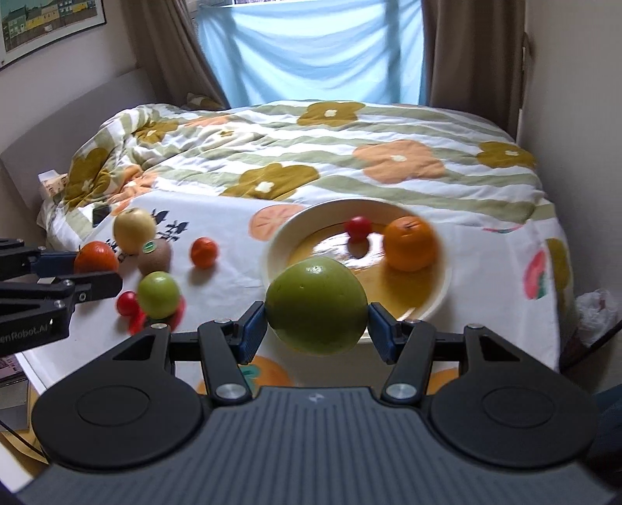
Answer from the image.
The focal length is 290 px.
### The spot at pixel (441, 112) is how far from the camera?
Roughly 106.6 cm from the viewpoint.

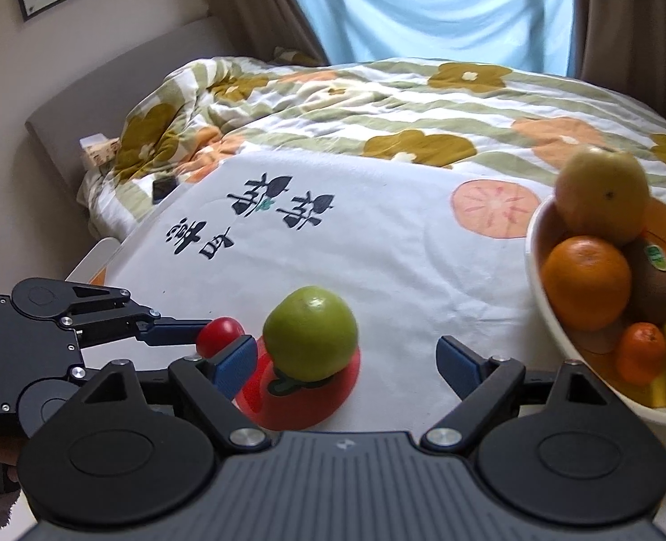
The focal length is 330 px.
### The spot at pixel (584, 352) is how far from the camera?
Roughly 15.0 cm from the viewpoint.

